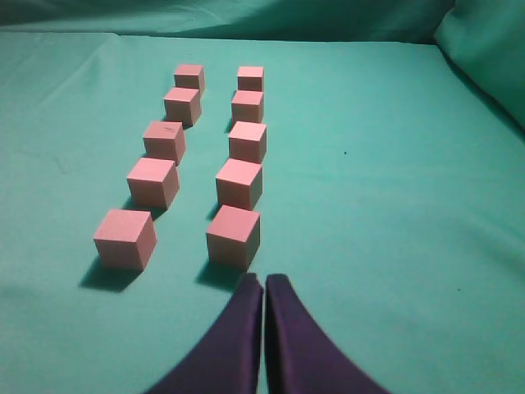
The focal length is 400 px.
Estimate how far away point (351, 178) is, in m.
0.358
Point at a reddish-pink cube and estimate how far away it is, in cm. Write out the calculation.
Position in the image: (165, 143)
Opposite edges: (144, 141), (185, 144)
Size in pixels = sqrt((185 - 144)^2 + (144 - 141)^2) = 41 px
Real size: about 3.9 cm
Depth = focal length * real size / size in pixels = 400 * 3.9 / 41 = 38.0 cm
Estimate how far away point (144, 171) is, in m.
0.323
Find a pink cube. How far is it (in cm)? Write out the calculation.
Position in the image: (125, 238)
Opposite edges: (93, 236), (156, 241)
Size in pixels = sqrt((156 - 93)^2 + (241 - 236)^2) = 63 px
Real size: about 4.3 cm
Depth = focal length * real size / size in pixels = 400 * 4.3 / 63 = 27.3 cm
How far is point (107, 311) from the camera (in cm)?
24.9
